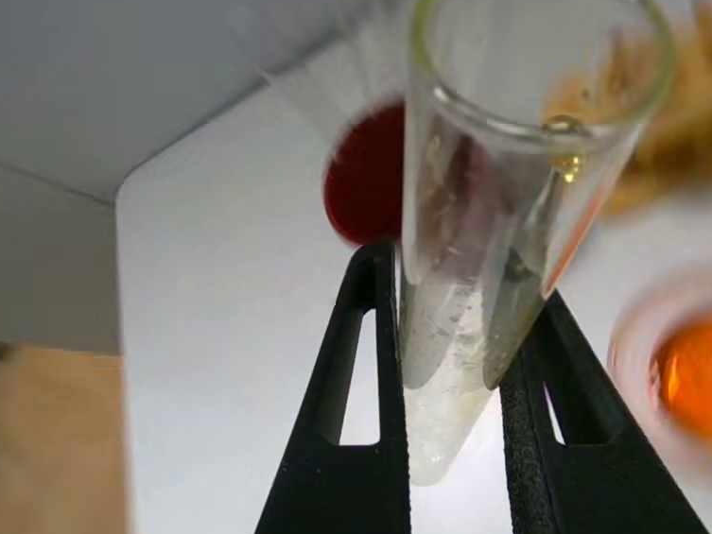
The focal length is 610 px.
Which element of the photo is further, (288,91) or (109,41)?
(288,91)

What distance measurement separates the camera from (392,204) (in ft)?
1.113

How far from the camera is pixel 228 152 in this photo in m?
0.515

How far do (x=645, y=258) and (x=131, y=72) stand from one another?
38.5cm

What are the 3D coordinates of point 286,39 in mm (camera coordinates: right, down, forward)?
(-52, -174, 473)

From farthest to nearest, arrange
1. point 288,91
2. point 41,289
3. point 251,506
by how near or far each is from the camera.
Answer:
point 41,289 → point 288,91 → point 251,506

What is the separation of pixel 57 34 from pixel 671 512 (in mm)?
471

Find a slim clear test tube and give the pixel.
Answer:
[509, 151]

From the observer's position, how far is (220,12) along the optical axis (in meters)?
0.438

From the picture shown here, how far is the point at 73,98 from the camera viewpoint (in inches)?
19.02

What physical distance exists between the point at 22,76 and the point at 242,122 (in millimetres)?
160

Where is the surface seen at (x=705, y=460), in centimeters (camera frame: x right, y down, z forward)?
(16.4, 9.1, 27.4)

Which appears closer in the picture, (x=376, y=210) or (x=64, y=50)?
(x=376, y=210)

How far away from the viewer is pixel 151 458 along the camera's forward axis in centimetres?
47.2

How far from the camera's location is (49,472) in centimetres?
178.8

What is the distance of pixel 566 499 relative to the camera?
7.1cm

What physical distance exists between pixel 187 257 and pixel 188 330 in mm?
62

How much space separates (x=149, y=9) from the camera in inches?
16.75
